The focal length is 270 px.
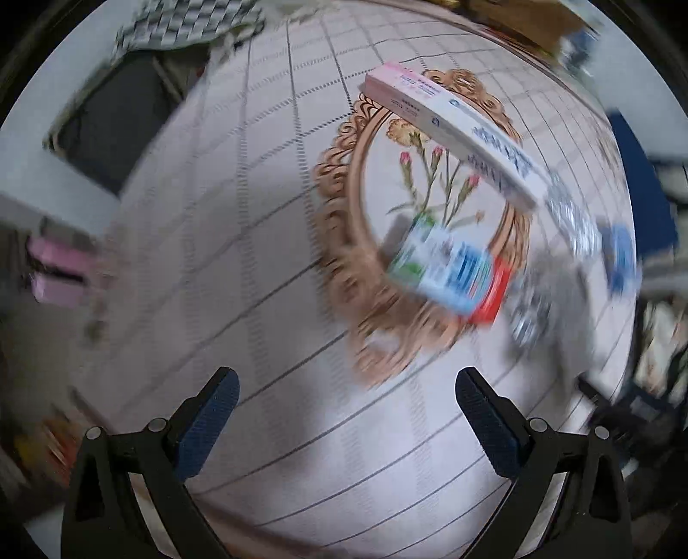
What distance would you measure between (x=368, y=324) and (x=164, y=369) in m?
0.18

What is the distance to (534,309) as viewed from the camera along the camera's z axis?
198 mm

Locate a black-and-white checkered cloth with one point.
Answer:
[185,26]

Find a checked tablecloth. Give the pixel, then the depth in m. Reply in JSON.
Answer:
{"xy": [240, 223], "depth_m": 0.206}

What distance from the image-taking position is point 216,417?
0.08m

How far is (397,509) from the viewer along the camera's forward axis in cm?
17.0

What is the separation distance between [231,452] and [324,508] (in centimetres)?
9.3

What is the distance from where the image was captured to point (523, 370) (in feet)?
0.62

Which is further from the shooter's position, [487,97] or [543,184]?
[487,97]

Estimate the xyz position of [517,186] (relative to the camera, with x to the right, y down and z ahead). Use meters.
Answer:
(0.168, -0.103, 0.202)

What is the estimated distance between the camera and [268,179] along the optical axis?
213mm

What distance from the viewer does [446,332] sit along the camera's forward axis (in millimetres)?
195

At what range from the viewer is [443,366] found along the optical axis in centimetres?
19.1

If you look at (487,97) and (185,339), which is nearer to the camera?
(185,339)

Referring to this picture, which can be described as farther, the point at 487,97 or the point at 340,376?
the point at 487,97

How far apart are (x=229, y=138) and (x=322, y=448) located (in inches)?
11.87

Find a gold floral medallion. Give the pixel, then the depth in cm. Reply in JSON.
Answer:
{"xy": [345, 241], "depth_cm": 20.5}

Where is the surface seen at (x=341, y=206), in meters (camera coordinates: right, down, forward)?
(-0.003, -0.071, 0.210)

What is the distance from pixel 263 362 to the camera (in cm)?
19.0

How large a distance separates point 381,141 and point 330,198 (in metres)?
0.08
